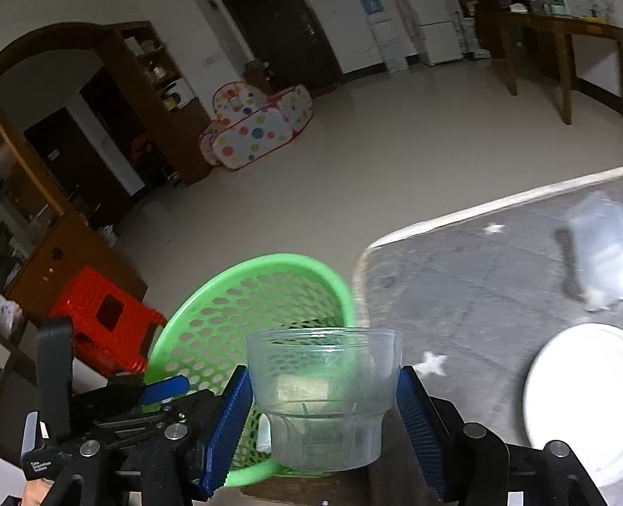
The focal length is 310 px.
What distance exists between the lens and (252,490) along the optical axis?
38.7 centimetres

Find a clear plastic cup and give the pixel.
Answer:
(323,399)

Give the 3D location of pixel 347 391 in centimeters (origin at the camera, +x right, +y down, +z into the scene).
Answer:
(1.1, 4.3, 8.9)

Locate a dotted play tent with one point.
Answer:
(257, 123)

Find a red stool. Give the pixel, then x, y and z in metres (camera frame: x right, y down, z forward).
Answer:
(102, 314), at (-0.992, 0.253, 1.199)

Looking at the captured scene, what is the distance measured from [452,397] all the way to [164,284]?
2.030 metres

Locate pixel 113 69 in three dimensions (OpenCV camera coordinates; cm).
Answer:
(-200.6, -196.6, 226.3)

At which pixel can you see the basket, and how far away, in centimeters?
(243,305), 41.6 centimeters

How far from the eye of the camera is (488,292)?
0.661 feet

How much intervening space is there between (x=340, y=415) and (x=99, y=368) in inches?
71.09

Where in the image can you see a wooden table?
[559,29]

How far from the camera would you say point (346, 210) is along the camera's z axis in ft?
5.269

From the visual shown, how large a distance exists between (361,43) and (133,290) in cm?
414.9

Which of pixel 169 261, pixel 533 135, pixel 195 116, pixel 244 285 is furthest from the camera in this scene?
pixel 195 116

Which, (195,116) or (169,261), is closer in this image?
(169,261)

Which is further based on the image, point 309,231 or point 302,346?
point 309,231

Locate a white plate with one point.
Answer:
(593,399)

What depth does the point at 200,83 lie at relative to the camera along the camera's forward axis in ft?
10.527

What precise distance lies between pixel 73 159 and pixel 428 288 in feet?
16.006

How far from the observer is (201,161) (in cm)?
314.0

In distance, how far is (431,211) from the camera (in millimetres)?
1338

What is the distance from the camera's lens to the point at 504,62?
2.762 metres

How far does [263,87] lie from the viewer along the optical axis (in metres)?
3.498
